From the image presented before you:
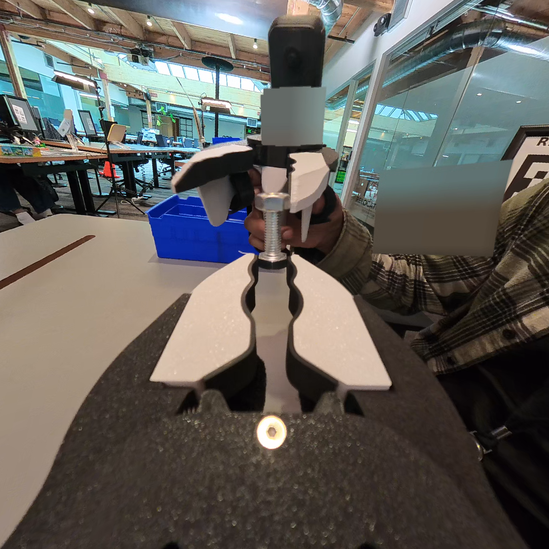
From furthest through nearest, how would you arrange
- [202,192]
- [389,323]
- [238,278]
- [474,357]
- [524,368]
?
1. [389,323]
2. [474,357]
3. [524,368]
4. [202,192]
5. [238,278]

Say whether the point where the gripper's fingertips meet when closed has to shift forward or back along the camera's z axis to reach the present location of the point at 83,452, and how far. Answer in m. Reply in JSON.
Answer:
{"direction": "back", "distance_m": 0.095}

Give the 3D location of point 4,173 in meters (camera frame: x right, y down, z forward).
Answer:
(-2.266, -0.851, 1.934)

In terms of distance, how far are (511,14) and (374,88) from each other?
55.92 inches

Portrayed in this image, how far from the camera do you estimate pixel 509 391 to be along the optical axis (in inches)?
10.35

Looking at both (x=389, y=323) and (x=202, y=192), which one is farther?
(x=389, y=323)

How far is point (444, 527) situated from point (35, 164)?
2.761m

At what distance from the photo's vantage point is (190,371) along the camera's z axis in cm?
6.5

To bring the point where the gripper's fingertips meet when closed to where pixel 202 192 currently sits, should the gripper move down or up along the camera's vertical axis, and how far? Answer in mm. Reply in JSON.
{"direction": "up", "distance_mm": 53}

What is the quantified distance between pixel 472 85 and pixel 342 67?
2766 millimetres

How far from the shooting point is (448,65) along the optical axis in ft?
9.610

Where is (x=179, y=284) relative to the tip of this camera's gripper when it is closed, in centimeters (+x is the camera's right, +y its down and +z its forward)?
(-17.5, 2.8, 28.4)

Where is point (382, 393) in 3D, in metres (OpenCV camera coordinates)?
(0.029, 0.032, 0.062)

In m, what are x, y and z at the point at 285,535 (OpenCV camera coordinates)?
(0.002, 0.042, 0.037)

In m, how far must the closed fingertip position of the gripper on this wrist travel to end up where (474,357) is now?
0.336

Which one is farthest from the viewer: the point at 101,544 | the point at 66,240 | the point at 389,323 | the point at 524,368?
the point at 66,240

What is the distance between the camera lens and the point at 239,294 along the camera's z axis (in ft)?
0.309

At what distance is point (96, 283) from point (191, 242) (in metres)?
0.182

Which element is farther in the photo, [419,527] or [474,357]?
[474,357]

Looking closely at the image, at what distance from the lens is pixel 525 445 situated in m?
0.233

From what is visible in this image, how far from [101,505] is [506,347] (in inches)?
15.25

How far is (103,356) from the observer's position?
10.63 inches

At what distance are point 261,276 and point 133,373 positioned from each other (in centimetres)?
43.8

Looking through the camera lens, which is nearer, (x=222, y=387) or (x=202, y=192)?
(x=222, y=387)

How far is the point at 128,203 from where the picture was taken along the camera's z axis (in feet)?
11.529

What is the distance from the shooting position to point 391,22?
3.010 meters

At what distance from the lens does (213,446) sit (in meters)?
0.047
